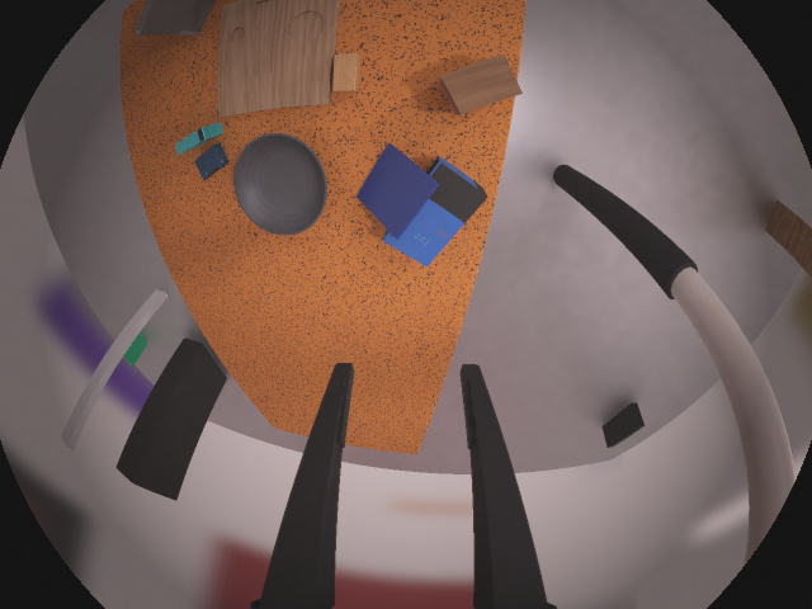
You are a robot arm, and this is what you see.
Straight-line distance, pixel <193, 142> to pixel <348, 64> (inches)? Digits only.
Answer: 9
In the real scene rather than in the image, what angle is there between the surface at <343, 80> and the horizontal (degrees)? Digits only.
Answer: 0
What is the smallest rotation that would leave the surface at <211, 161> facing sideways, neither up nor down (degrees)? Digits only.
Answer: 89
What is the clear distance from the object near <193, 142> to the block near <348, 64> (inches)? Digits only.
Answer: 7
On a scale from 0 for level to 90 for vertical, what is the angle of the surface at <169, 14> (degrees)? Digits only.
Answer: 90
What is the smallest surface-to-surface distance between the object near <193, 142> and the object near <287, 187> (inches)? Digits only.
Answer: 2
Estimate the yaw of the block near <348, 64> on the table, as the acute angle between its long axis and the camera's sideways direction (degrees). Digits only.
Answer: 85
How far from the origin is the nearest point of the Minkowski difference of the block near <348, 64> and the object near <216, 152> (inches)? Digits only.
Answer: 7
